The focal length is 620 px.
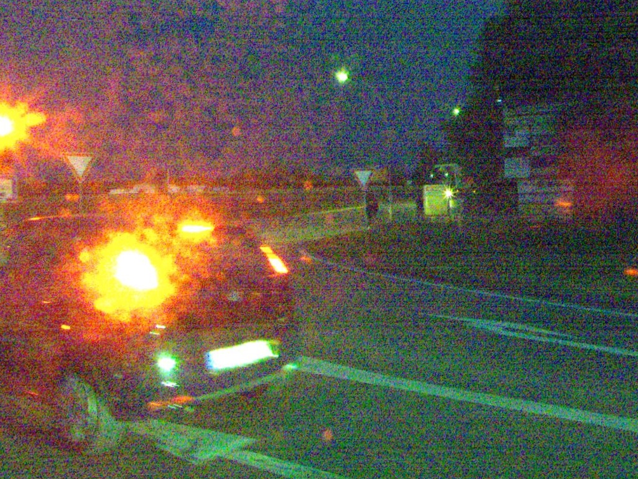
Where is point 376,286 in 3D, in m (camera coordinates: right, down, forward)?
(1.16, 0.89, 12.28)

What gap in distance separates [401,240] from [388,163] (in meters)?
10.5

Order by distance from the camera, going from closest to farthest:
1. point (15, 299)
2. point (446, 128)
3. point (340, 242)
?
point (15, 299) < point (340, 242) < point (446, 128)

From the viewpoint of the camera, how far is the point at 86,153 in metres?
16.9

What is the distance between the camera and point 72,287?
4344mm

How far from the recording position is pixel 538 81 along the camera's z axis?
25.1m

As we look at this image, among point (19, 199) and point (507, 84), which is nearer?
point (19, 199)

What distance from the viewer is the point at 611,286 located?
35.5 ft

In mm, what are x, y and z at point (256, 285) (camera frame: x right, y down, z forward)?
(-425, 311, 4584)

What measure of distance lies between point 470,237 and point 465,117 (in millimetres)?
9776

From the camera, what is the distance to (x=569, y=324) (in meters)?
8.00

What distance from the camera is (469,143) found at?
29183 millimetres

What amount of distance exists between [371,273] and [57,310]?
35.7 ft

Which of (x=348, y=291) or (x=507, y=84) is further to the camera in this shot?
(x=507, y=84)

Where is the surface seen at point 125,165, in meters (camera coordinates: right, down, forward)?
(-4.94, -1.87, 17.18)

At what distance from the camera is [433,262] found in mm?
15411

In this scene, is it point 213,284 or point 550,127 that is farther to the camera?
point 550,127

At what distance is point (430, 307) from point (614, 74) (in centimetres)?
1468

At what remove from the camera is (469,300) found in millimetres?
10242

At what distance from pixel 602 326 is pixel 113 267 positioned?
6210mm

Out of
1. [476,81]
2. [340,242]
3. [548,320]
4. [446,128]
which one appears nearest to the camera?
[548,320]

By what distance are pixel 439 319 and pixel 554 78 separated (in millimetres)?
19185

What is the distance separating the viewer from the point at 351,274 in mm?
14546
